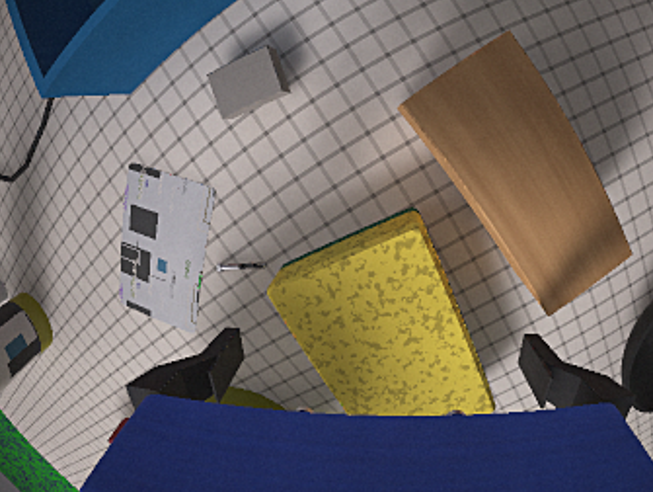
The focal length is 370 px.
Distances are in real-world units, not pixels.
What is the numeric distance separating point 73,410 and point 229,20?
0.325 meters

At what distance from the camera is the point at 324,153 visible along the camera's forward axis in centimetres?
15.9

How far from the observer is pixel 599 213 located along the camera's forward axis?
104 mm

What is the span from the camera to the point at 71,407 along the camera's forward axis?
0.848 ft

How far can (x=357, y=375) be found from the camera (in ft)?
0.532

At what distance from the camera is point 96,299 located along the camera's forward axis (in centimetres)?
20.8

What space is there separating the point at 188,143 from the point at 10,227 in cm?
17.1

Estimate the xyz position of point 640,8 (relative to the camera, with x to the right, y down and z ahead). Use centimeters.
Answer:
(14.2, -12.2, 10.7)

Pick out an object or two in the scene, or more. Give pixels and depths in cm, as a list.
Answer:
- sponge [383, 323]: 15.1 cm
- bolt [240, 266]: 17.9 cm
- card [164, 245]: 18.6 cm
- block [521, 170]: 10.5 cm

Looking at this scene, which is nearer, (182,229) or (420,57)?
(420,57)

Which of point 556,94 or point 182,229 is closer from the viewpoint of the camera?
point 556,94

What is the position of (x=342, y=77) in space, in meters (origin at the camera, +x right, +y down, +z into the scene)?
(0.005, -0.071, 0.147)

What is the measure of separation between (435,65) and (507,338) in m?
0.140

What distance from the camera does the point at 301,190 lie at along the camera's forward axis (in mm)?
166

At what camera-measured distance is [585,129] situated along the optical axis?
13.4cm

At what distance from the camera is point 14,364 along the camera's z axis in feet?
0.610

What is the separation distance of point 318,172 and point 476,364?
112 mm
